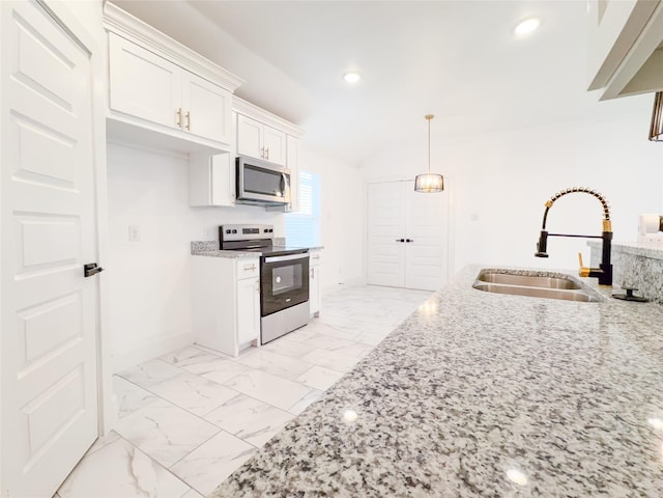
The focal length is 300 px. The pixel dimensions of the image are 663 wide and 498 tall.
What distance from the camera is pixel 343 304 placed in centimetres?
454

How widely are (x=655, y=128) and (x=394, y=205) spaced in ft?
15.1

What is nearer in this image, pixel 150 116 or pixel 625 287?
pixel 625 287

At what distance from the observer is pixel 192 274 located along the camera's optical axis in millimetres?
2922

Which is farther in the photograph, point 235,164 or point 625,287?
point 235,164

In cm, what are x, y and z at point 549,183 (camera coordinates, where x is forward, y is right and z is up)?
(444, 324, 98)

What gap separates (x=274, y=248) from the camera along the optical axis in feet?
11.2

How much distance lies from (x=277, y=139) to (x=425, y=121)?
91.9 inches

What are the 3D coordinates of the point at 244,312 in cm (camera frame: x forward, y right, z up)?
(268, -78, -57)

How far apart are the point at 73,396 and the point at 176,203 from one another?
68.7 inches

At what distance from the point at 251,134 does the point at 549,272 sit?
9.17ft

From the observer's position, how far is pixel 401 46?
2609 mm

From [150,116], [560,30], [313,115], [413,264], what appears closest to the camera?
[150,116]

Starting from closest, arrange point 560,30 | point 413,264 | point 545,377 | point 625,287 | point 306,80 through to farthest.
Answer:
1. point 545,377
2. point 625,287
3. point 560,30
4. point 306,80
5. point 413,264

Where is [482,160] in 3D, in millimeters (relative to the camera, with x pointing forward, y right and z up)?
(4883, 2463, 1447)

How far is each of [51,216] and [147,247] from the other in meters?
1.32

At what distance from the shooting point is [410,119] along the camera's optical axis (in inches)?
171

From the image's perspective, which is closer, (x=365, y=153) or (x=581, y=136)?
(x=581, y=136)

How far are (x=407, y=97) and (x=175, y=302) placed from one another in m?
3.43

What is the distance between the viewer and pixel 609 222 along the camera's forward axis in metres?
1.28

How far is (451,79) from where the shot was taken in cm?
318

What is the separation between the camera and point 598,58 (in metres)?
0.66

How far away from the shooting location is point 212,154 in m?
2.69
